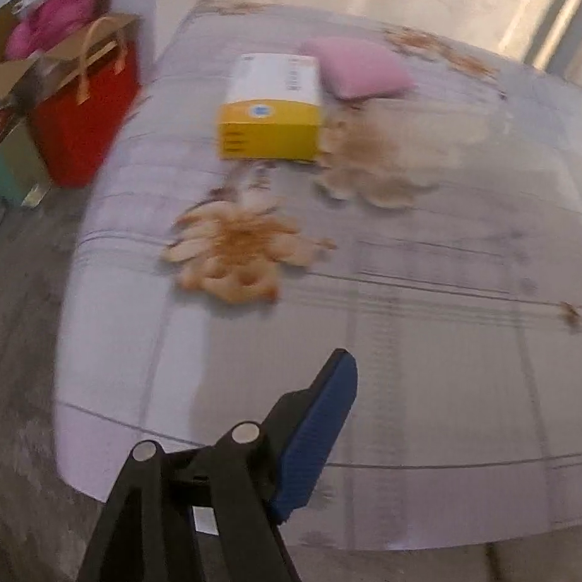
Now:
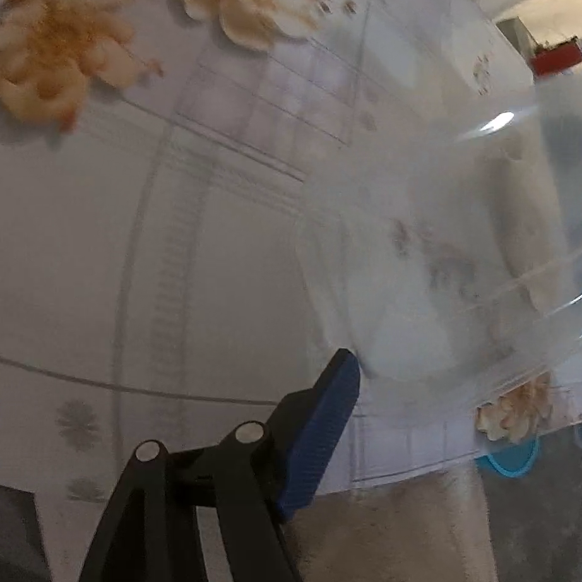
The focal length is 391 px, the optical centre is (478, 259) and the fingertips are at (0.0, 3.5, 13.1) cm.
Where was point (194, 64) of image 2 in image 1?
[356, 233]
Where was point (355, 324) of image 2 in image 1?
[544, 394]
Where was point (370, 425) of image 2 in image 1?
[567, 474]
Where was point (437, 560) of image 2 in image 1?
out of view
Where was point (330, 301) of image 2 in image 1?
[521, 381]
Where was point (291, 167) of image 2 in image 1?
[461, 287]
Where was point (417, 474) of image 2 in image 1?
out of view
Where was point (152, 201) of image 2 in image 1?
[356, 338]
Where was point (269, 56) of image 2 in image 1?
[413, 208]
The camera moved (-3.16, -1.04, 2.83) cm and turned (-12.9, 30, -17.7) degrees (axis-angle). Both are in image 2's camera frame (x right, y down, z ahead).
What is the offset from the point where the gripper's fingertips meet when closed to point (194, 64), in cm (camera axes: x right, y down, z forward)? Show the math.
In image 1: (356, 233)
Lens distortion: too large to triangulate
Depth ≈ 12.0 cm
Right of the camera ≈ -12.3 cm
Down from the camera ≈ -8.5 cm
From the fingertips = (right, down, depth) − fingertips = (-12.3, -8.5, 12.0) − (0.0, 3.5, 13.1) = (-12.3, -12.0, -1.1) cm
Is that point where the fingertips would close? no
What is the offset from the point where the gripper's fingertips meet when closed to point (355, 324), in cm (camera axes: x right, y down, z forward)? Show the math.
In image 1: (544, 394)
Lens distortion: too large to triangulate
Depth ≈ 16.5 cm
Right of the camera ≈ -5.5 cm
Down from the camera ≈ 2.9 cm
From the fingertips = (right, down, depth) − fingertips = (-5.5, 2.9, 16.5) − (0.0, 3.5, 13.1) = (-5.5, -0.6, 3.4) cm
Is that point where the fingertips would close? no
